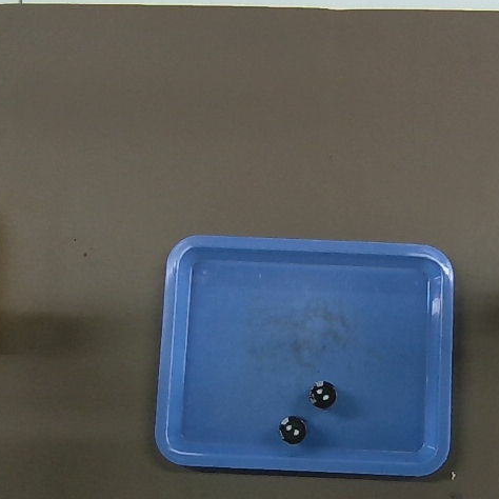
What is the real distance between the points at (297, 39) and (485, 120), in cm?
25.3
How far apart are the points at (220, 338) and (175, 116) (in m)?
0.280
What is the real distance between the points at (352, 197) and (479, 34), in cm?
25.9
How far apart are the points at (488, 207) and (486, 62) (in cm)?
18.3
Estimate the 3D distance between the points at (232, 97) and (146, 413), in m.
0.397
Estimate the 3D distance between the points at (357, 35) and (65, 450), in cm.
61.1
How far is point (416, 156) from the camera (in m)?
0.881
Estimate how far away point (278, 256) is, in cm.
84.8
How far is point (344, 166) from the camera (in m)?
0.879
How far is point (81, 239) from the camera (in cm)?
87.4
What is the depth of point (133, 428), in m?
0.845
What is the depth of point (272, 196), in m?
0.878
